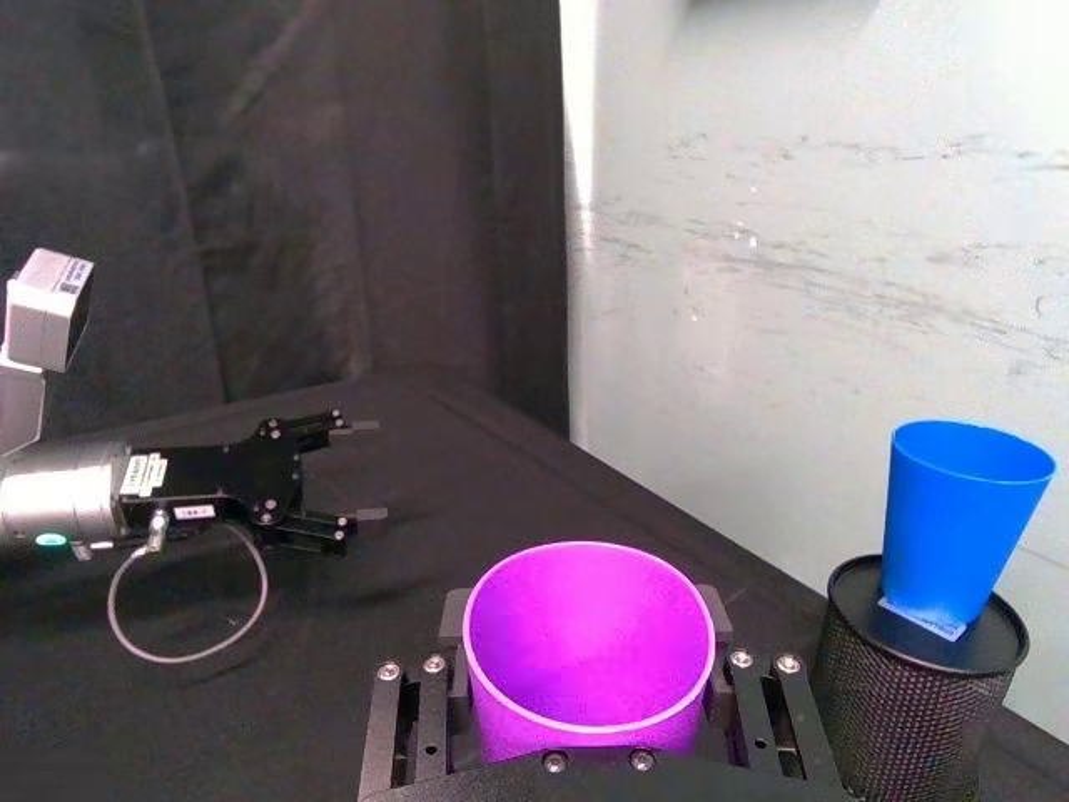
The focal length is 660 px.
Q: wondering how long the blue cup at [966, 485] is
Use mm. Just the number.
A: 97
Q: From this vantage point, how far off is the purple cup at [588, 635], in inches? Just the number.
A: 6.5
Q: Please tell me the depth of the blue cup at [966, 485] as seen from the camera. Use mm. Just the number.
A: 273
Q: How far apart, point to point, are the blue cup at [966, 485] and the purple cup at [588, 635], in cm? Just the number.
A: 20.0
